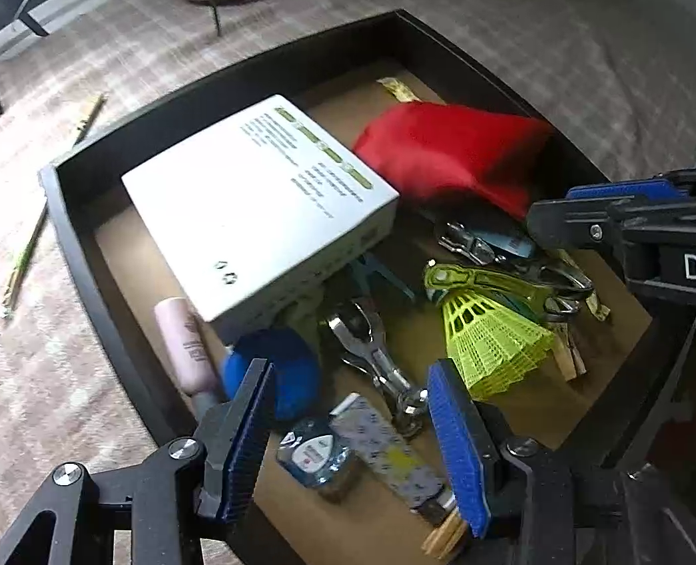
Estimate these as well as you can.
<question>Is the yellow shuttlecock located at <486, 335> located more distant from the camera compared to the metal pliers located at <520, 263>?</question>
<answer>No.</answer>
<question>If I'm looking through this camera, how far away is the patterned lighter located at <394, 463>? Answer in a sentence.</question>
<answer>It's about 19 cm away.</answer>
<question>how far away is the white box located at <261, 203> from the camera in this shot
Answer in a sentence.</question>
<answer>It's 21 cm away.</answer>
<question>Could you figure out which of the point at <526, 82> and the red pouch located at <446, 150> is farther away? Answer in a sentence.</question>
<answer>It would be the point at <526, 82>.</answer>
<question>Who's farther from the camera here, the pink tube located at <183, 343> or the point at <585, 504>? Tell me briefly.</question>
<answer>The pink tube located at <183, 343>, I'd say.</answer>
<question>Guess how far the point at <310, 13> is from the lens. Tell me briefly.</question>
<answer>Close to 36 cm.</answer>
